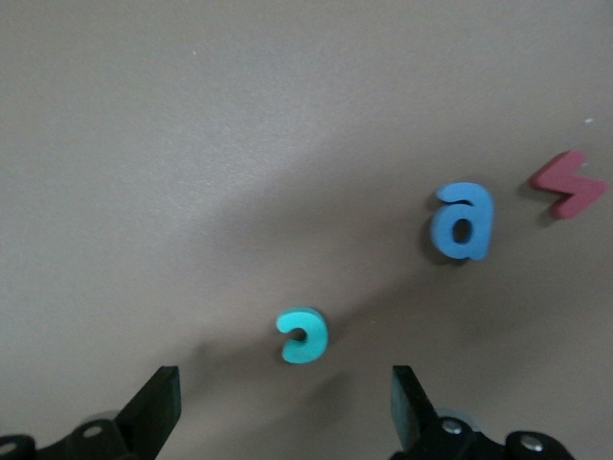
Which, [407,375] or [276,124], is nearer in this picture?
[407,375]

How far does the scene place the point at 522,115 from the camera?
0.16 metres

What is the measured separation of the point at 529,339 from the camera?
0.17 m

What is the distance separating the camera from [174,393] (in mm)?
146

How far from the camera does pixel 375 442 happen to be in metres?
0.18

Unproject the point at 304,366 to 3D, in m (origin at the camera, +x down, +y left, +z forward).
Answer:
(0.063, 0.003, 0.176)

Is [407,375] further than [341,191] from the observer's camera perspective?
No

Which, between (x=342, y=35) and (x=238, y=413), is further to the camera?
(x=238, y=413)

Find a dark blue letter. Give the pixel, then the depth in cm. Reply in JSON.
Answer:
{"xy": [461, 221], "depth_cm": 16.6}

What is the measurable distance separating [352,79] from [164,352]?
15.1 centimetres

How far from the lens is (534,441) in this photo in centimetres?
9.5

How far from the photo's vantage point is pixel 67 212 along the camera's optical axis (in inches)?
6.53

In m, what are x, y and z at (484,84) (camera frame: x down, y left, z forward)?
(-0.065, -0.076, 0.159)

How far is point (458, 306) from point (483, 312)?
0.01m

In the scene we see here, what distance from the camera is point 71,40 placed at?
157 millimetres

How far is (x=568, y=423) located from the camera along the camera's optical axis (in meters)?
0.18

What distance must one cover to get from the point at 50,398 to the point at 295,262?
136mm

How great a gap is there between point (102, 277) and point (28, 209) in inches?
1.75
